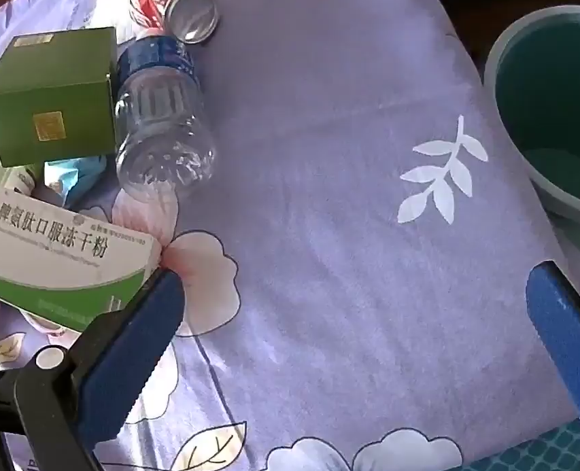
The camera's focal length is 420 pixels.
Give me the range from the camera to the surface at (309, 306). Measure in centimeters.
23.3 centimeters
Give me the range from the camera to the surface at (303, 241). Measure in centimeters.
24.6 centimeters
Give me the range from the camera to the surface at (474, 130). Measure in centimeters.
23.4 centimeters
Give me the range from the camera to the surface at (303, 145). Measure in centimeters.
26.7 centimeters
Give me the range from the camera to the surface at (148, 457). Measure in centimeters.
23.0 centimeters
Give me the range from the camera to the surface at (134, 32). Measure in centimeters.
38.1 centimeters
